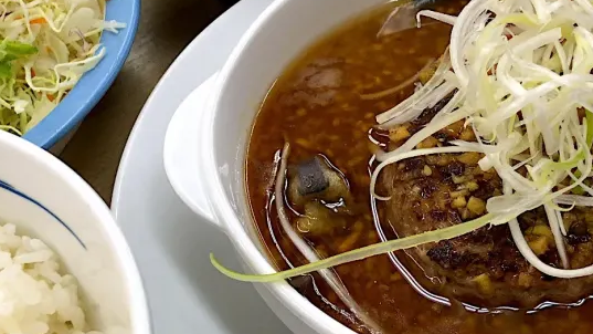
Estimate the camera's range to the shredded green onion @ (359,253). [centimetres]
Approximately 26 cm.

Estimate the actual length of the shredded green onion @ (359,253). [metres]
Approximately 0.07 m.

